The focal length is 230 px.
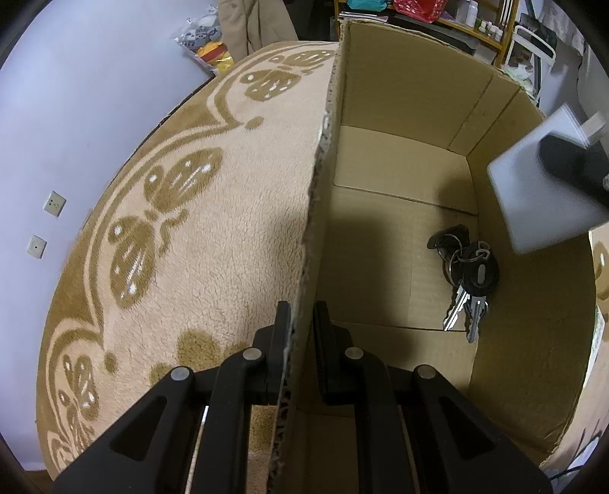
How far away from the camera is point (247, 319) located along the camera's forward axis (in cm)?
16.3

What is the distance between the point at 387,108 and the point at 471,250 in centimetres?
13.2

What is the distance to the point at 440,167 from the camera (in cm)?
18.1

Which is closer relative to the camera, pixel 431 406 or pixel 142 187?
pixel 431 406

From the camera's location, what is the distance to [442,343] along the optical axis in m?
0.137

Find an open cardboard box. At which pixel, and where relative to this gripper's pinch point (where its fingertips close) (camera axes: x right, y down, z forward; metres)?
[400,87], offset (0.076, -0.158, 0.007)

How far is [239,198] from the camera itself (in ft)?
0.656

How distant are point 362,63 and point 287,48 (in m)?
0.334

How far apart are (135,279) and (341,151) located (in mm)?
230

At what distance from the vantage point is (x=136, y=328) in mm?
170

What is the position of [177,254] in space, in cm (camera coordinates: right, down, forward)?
(-11.0, 0.6, 19.0)

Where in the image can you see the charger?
(532, 197)

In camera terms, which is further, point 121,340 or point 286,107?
point 286,107

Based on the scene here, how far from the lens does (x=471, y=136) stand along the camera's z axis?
6.04 inches

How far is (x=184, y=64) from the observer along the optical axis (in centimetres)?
72.6

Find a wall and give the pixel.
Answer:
(76,114)

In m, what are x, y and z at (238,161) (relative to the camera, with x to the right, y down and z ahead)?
(-0.062, -0.087, 0.218)

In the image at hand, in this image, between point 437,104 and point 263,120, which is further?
point 263,120

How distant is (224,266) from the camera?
179 mm

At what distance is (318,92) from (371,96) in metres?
0.120
